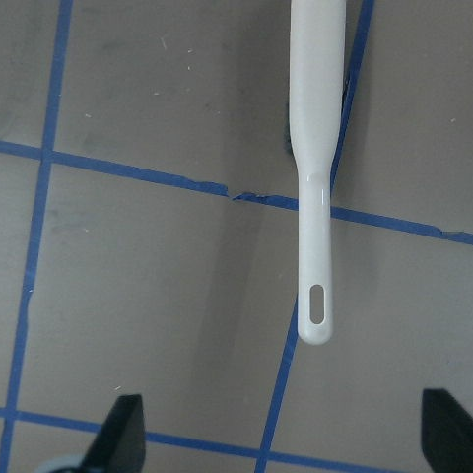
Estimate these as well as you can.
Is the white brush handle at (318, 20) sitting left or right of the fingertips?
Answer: Hmm, right.
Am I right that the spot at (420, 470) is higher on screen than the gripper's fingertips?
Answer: No.
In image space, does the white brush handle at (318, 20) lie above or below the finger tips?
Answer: The white brush handle at (318, 20) appears above the finger tips in the picture.
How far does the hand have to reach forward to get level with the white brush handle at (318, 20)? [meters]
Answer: Approx. 0.178 meters.
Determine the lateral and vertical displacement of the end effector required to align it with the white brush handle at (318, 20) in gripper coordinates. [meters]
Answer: It's 0.037 meters to the right and 0.192 meters up in the gripper's frame.
